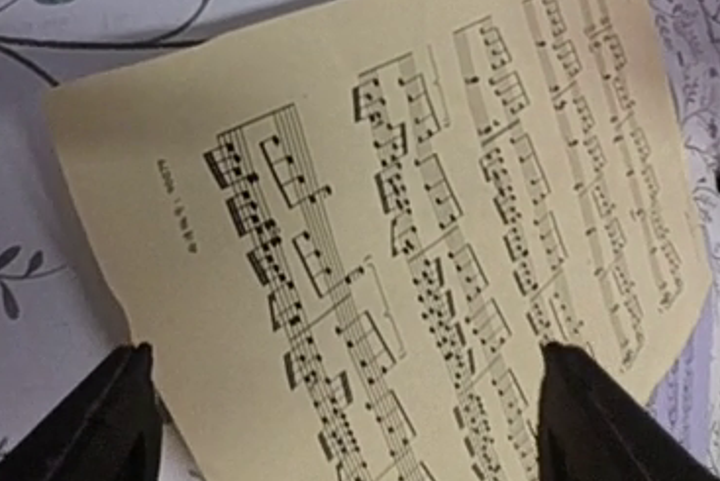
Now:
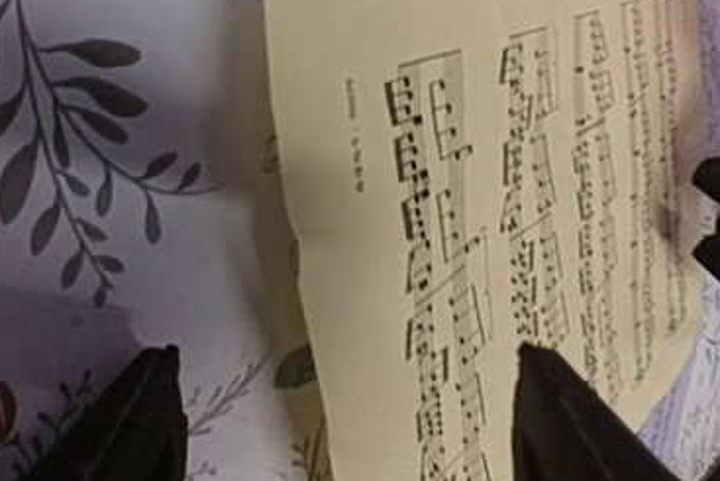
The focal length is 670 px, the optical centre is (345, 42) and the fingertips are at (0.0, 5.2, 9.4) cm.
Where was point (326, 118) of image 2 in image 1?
[140, 199]
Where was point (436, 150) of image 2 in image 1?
[282, 200]
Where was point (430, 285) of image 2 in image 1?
[304, 320]
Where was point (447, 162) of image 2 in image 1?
[299, 207]
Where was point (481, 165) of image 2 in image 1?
[348, 201]
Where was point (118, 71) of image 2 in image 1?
out of view
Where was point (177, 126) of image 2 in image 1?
[14, 225]
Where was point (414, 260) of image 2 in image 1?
[277, 301]
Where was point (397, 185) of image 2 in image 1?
[238, 239]
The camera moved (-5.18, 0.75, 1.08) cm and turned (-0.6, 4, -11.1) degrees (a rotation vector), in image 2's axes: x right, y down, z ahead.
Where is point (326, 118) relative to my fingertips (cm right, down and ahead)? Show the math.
Match in image 1: (140, 199)
Lens distortion: small
Corrected for the turn = (140, 199) rotated by (0.6, -4, 11.1) degrees = (62, 148)
Parallax in x = 62 - 326 = -264 px
Pixels from centre = 62 - 345 = -283 px
Depth = (focal length * move right - pixels from centre * move ahead) / parallax = (670 * (-5.18) - (-283) * 1.08) / (-264) = (-3470.6 - (-305.64)) / (-264) = -3164.96 / (-264) = 12.0 cm
Right of the camera = (x - centre x) * depth / focal length = (326 - 345) * 12.0 / 670 = -0.3 cm
Down from the camera = (y - centre y) * depth / focal length = (118 - 42) * 12.0 / 670 = 1.4 cm
From the fingertips = (right, down, depth) - fingertips = (-0.3, 1.4, 12.0) - (0.0, 5.2, 9.4) = (-0.3, -3.8, 2.6) cm
Between the fingers? no
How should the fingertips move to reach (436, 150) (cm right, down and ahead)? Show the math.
Match in image 1: (282, 200)
Lens distortion: small
Corrected for the turn = (282, 200) rotated by (0.6, -4, 11.1) degrees = (206, 175)
Parallax in x = 206 - 436 = -230 px
Pixels from centre = 206 - 345 = -139 px
Depth = (focal length * move right - pixels from centre * move ahead) / parallax = (670 * (-5.18) - (-139) * 1.08) / (-230) = (-3470.6 - (-150.12)) / (-230) = -3320.48 / (-230) = 14.4 cm
Right of the camera = (x - centre x) * depth / focal length = (436 - 345) * 14.4 / 670 = 2.0 cm
Down from the camera = (y - centre y) * depth / focal length = (150 - 42) * 14.4 / 670 = 2.3 cm
From the fingertips = (right, down, depth) - fingertips = (2.0, 2.3, 14.4) - (0.0, 5.2, 9.4) = (2.0, -2.9, 5.0) cm
Between the fingers? no
